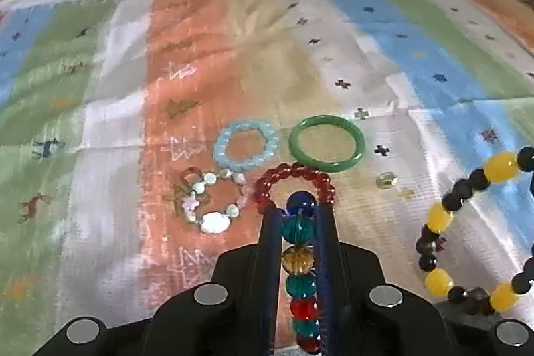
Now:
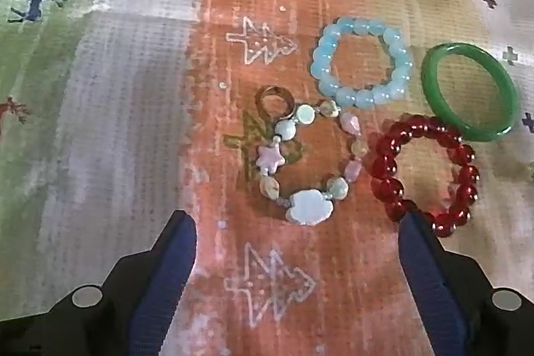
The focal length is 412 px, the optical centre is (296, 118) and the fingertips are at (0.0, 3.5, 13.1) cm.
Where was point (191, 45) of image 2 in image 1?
[140, 157]
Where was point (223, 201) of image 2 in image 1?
[165, 227]
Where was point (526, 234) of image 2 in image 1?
[389, 220]
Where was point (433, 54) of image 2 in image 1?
[296, 129]
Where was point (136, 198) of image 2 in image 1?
[115, 231]
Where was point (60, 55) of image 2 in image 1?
[65, 171]
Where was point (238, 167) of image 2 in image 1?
[172, 210]
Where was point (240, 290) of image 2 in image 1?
[178, 271]
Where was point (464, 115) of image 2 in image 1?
[323, 158]
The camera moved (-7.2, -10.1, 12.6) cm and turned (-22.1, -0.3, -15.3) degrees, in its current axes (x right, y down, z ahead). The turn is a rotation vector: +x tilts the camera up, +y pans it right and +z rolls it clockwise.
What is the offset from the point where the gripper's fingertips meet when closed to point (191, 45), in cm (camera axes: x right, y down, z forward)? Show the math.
In image 1: (140, 157)
Lens distortion: small
Corrected for the turn = (140, 157) rotated by (22.1, 0.3, 15.3) degrees = (150, -50)
Parallax in y = -50 − 45 = -95 px
Pixels from centre = -50 − 118 = -168 px
Depth = (focal length × move down − pixels from centre × move ahead) ÷ parallax = (412 × (-10.1) − (-168) × 12.6) ÷ (-95) = (-4161.2 − (-2116.8)) ÷ (-95) = -2044.4 ÷ (-95) = 21.5 cm
Right of the camera ≈ -5.7 cm
Down from the camera ≈ -3.9 cm
From the fingertips = (right, down, depth) − fingertips = (-5.7, -3.9, 21.5) − (0.0, 3.5, 13.1) = (-5.7, -7.4, 8.4) cm
Between the fingers? no
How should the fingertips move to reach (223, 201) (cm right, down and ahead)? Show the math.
In image 1: (165, 227)
Lens distortion: small
Corrected for the turn = (165, 227) rotated by (22.1, 0.3, 15.3) degrees = (166, 29)
Parallax in y = 29 − 201 = -172 px
Pixels from centre = 29 − 118 = -89 px
Depth = (focal length × move down − pixels from centre × move ahead) ÷ parallax = (412 × (-10.1) − (-89) × 12.6) ÷ (-172) = (-4161.2 − (-1121.4)) ÷ (-172) = -3039.8 ÷ (-172) = 17.7 cm
Right of the camera = (x − centre x) × depth ÷ focal length = (223 − 296) × 17.7 ÷ 412 = -3.1 cm
Down from the camera = (y − centre y) × depth ÷ focal length = (201 − 118) × 17.7 ÷ 412 = 3.6 cm
From the fingertips = (right, down, depth) − fingertips = (-3.1, 3.6, 17.7) − (0.0, 3.5, 13.1) = (-3.1, 0.1, 4.6) cm
Between the fingers? no
